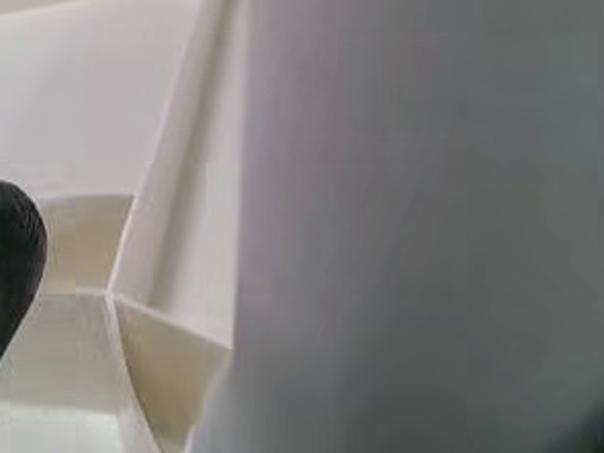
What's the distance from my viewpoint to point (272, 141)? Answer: Approximately 6.1 cm.
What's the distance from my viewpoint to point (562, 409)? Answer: Approximately 6.8 cm.
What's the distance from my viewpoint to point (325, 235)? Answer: Approximately 6.0 cm.
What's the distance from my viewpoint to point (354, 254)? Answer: Approximately 6.0 cm.
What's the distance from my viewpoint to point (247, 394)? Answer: Approximately 7.4 cm.
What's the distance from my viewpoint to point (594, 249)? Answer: Approximately 6.0 cm.
